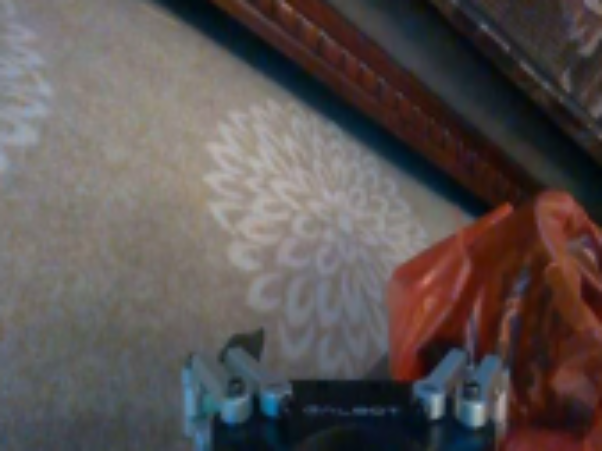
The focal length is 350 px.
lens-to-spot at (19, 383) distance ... 26 centimeters
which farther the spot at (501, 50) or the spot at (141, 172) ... the spot at (501, 50)
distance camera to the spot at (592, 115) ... 54 centimeters
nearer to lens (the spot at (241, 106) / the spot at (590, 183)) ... the spot at (241, 106)
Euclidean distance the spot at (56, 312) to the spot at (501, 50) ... 58 centimeters
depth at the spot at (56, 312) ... 29 centimeters
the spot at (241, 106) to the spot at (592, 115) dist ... 57 centimeters
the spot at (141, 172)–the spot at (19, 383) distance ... 19 centimeters
